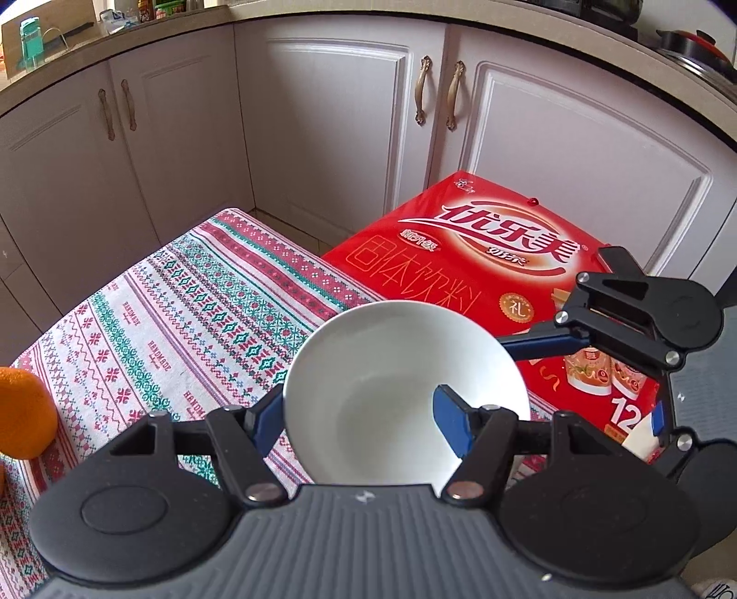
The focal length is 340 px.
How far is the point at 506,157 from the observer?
0.552m

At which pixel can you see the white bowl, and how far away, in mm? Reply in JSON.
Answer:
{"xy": [406, 392], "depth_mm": 178}

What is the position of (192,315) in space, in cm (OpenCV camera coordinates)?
(-16.0, 0.5, 29.2)

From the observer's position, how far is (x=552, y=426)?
88 mm

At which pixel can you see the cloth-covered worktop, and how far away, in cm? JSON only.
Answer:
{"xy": [194, 294], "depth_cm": 31.1}

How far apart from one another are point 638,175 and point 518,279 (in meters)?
0.342

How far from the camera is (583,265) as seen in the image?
0.392m

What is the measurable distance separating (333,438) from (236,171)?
1069 mm

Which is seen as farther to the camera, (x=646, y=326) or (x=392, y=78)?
(x=392, y=78)

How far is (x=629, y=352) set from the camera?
0.122 metres

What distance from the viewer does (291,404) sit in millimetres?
136

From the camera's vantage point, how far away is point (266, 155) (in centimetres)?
95.1

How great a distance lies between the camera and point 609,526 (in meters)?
0.039

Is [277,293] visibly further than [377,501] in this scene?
Yes

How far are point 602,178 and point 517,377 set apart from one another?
0.518 meters

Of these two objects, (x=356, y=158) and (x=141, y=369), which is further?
(x=356, y=158)

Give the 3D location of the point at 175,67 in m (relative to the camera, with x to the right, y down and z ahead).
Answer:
(-0.484, -0.621, 0.611)

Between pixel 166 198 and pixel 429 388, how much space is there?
962 mm

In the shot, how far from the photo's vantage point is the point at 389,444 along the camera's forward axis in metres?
0.162
